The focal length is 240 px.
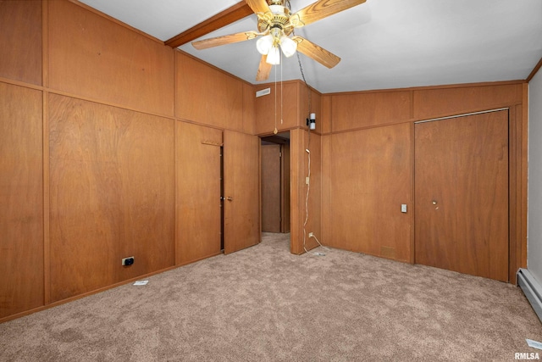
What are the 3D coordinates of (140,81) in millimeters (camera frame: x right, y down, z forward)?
(-1605, -1215, 2912)

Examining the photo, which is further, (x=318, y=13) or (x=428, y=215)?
(x=428, y=215)

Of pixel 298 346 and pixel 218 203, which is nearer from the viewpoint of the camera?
pixel 298 346

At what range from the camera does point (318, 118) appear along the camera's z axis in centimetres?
435

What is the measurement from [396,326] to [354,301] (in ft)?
1.53

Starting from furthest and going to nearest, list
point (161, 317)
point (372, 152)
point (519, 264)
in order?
1. point (372, 152)
2. point (519, 264)
3. point (161, 317)

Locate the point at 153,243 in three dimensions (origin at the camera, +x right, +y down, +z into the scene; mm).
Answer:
(-1508, 806, 3053)

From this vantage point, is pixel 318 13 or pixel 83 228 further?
pixel 83 228

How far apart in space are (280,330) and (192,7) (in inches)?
123

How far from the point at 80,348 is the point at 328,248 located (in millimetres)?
3453

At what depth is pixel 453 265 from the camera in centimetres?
321

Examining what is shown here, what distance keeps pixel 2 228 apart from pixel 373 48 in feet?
13.0

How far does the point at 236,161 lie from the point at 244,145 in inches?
13.4

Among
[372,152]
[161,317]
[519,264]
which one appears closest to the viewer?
[161,317]

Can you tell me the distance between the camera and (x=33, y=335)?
191 centimetres

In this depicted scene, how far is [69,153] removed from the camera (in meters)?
2.40

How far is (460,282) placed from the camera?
287cm

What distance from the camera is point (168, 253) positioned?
3191mm

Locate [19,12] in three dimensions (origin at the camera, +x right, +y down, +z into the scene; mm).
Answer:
(-2247, -1503, 2117)

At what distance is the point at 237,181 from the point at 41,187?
7.95ft

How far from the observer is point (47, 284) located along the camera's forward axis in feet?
7.48

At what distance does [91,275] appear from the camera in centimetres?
255

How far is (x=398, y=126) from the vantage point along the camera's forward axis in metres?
3.62
